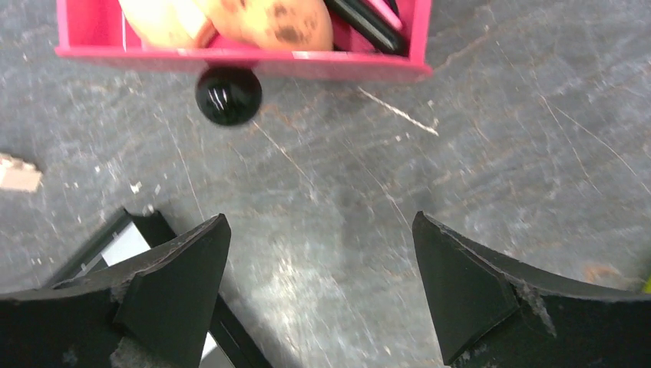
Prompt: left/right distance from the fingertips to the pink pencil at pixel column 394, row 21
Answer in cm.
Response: From here, 3 cm to the right.

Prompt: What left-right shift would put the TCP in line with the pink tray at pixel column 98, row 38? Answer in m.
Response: 0.11 m to the left.

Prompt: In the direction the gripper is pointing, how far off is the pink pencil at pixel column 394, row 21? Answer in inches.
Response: Looks like 2 in.

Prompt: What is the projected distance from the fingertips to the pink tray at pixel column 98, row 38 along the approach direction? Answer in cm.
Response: Something like 8 cm.

